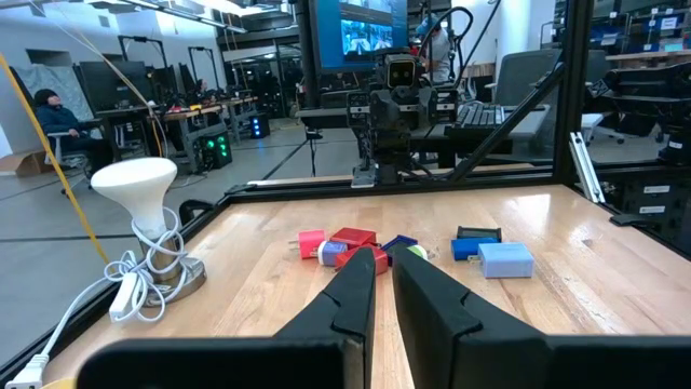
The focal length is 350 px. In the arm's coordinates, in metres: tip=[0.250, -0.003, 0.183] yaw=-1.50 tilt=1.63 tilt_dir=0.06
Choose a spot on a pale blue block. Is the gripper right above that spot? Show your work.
Pale blue block: at (505, 259)
Where the gripper would land: below the picture
Error right in the picture ≈ 0.164 m
Error up in the picture ≈ 0.278 m
Picture right, in the arm's axes = (cos(yaw), sin(yaw)) = (cos(-1.50), sin(-1.50)) = (0.071, -0.997)
Picture up, in the arm's axes = (-sin(yaw), cos(yaw)) = (0.997, 0.071)
Move = error right × picture right + error up × picture up = 0.164 × (0.071, -0.997) + 0.278 × (0.997, 0.071) = (0.289, -0.144) m
New position = tip + move = (0.250, -0.003) + (0.289, -0.144) = (0.539, -0.147) m
Length of the move = √(0.289² + (-0.144)²) = 0.323 m
Lined up (within 0.02 m)? 0.323 ≥ 0.02, so no
